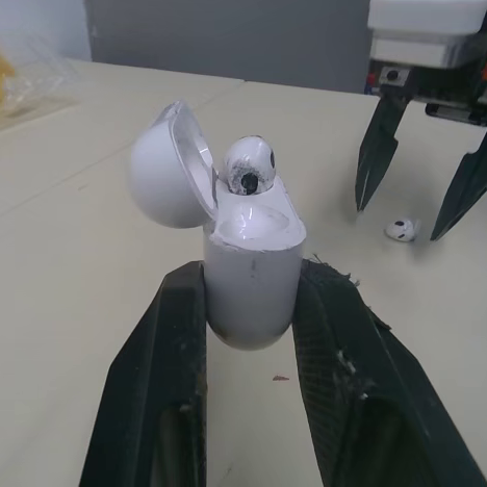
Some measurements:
**Question:** Is it wrong to say the lid isn't to the right of the earbud located at 250,172? Answer in JSON.
**Answer:** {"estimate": "no"}

**Question:** Rotate the picture so its left edge becomes the top. Is the lid now above or below the earbud located at 250,172? Answer in JSON.
**Answer:** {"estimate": "above"}

